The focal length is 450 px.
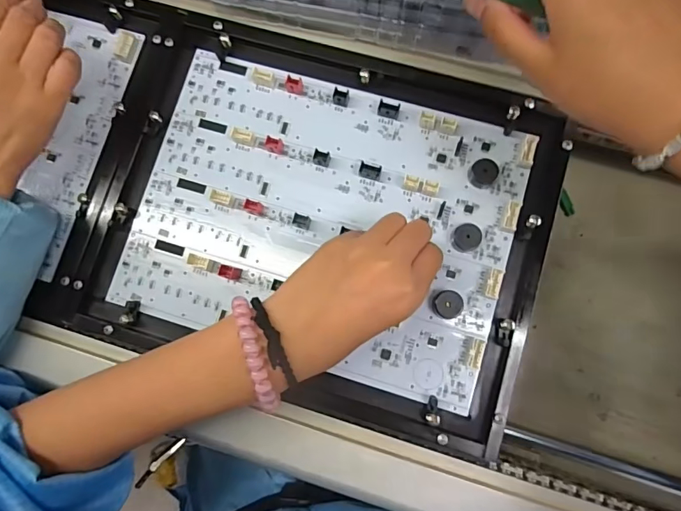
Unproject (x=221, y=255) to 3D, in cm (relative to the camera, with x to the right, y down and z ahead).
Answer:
(-9.4, 0.0, 35.7)

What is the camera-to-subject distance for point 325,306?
257mm

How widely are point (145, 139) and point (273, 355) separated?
0.745ft

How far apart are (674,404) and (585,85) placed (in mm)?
359

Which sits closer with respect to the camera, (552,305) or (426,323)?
(426,323)

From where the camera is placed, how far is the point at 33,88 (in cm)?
29.7

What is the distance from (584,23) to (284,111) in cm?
22.8

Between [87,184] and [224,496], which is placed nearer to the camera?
[87,184]

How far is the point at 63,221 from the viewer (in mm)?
369

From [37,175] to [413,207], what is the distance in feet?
1.026

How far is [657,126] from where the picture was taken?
0.658 feet

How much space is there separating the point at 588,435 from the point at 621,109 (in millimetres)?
336

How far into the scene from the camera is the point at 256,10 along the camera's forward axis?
36.0cm

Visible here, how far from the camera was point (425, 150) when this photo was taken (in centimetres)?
36.2

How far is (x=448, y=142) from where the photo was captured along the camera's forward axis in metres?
0.361

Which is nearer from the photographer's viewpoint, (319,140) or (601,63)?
(601,63)

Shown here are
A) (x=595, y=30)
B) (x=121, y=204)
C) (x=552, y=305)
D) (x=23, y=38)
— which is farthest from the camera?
(x=552, y=305)

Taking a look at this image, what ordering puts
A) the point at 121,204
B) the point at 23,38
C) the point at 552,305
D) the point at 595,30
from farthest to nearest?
1. the point at 552,305
2. the point at 121,204
3. the point at 23,38
4. the point at 595,30

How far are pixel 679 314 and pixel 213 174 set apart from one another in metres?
0.445

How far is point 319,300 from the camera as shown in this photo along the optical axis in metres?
0.258

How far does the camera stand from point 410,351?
1.123ft

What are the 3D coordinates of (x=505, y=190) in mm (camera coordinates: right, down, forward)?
(130, -51, 355)

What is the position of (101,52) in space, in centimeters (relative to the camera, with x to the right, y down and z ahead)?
(-20.7, -17.5, 38.7)
